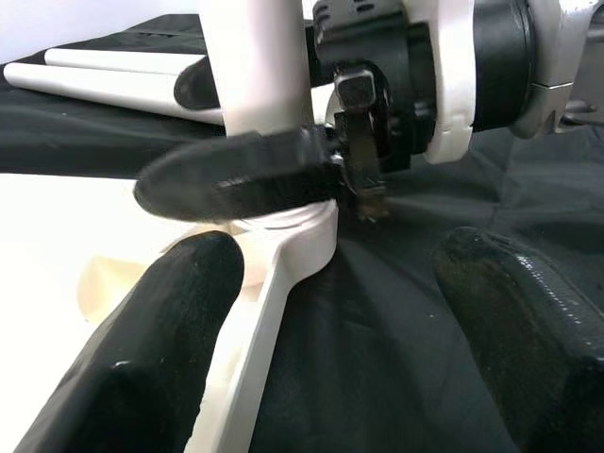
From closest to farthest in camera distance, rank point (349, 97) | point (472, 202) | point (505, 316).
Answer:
point (505, 316), point (349, 97), point (472, 202)

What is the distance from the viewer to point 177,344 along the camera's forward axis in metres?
0.063

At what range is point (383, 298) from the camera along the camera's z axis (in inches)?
7.56

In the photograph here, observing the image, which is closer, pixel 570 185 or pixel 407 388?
pixel 407 388

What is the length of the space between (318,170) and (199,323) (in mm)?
63

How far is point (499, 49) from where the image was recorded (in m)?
0.117

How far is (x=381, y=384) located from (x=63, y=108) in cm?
37.2

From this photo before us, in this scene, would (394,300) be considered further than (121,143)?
No

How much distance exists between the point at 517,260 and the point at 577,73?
0.083 metres

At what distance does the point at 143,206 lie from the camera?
0.133 m

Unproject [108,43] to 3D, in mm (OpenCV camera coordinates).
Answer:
(-282, -254, 536)

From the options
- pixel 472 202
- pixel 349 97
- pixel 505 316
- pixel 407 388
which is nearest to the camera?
pixel 505 316

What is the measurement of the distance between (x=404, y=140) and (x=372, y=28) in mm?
36

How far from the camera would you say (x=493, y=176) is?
0.847ft

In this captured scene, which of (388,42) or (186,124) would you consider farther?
(186,124)

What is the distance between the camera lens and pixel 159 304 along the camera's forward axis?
2.55 inches

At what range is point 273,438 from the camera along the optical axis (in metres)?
0.144

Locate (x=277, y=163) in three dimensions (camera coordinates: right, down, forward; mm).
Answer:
(-9, -18, 116)

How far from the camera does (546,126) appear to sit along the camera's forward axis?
0.129m

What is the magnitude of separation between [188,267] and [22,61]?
51.6 cm

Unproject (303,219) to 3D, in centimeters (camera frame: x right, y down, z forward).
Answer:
(-0.2, -0.2, 17.5)

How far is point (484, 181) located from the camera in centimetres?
25.4

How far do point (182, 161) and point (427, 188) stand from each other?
0.587 feet
